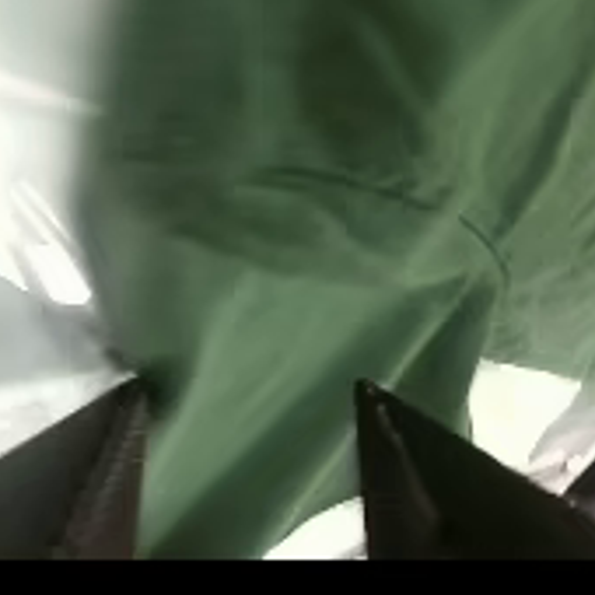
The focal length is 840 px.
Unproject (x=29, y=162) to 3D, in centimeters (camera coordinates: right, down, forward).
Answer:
(-3.6, -1.8, 11.3)

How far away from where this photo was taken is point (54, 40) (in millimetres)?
102

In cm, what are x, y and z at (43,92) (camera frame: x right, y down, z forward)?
(-3.3, -2.6, 10.7)

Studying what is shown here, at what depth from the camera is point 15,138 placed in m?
0.11

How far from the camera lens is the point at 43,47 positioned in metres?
0.10

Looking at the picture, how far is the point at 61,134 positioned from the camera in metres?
0.11

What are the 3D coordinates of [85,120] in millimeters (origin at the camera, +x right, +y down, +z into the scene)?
(-29, -24, 114)

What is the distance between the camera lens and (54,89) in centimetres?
10.7

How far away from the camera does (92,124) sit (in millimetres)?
115

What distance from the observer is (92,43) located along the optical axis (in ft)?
0.35

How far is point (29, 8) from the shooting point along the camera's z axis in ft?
0.32

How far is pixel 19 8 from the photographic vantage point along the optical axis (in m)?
0.10
